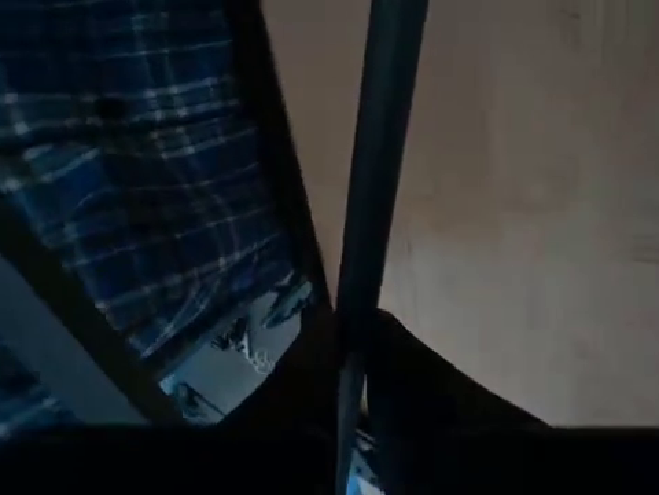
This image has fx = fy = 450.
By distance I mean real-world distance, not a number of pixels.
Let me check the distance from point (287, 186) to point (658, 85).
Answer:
around 25.5 centimetres
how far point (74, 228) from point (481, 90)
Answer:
around 24.5 centimetres
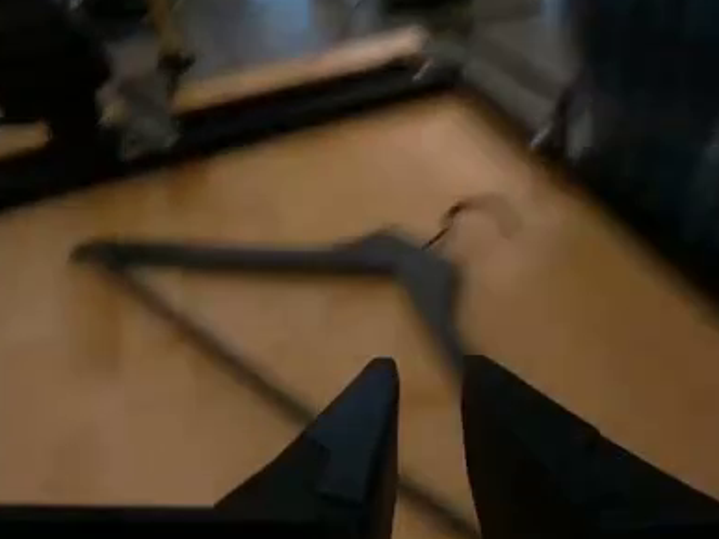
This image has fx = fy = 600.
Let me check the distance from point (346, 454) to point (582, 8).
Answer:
around 33.9 centimetres
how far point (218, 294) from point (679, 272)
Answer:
around 30.2 centimetres
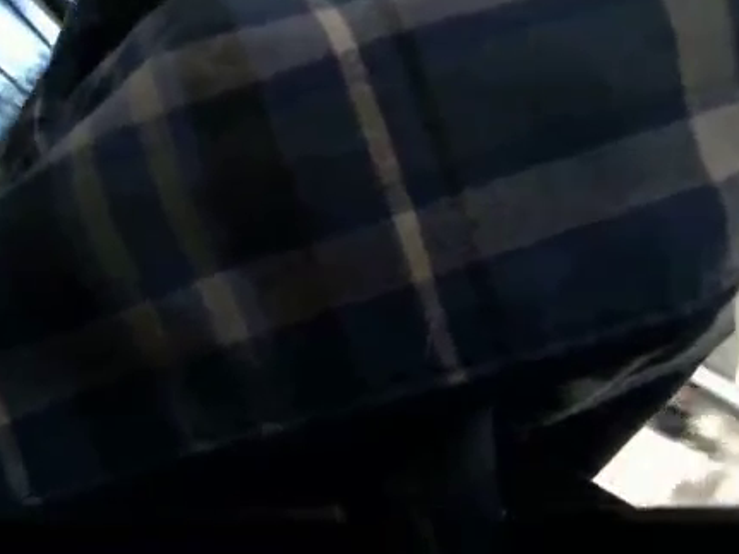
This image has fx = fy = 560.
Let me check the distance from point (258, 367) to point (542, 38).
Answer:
around 5.6 centimetres
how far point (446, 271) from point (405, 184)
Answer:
around 1.2 centimetres
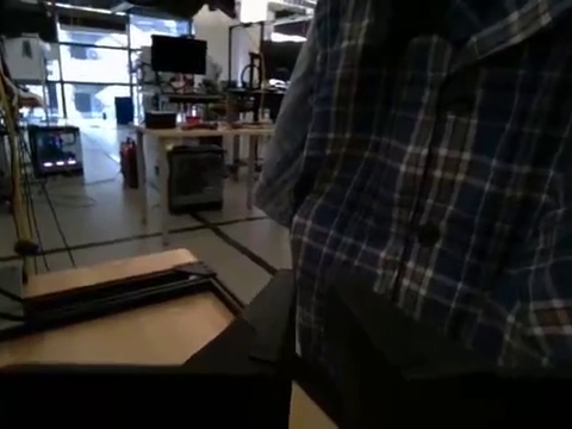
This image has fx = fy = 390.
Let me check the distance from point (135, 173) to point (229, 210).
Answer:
around 103.0 centimetres
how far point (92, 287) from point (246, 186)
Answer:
around 309.9 centimetres
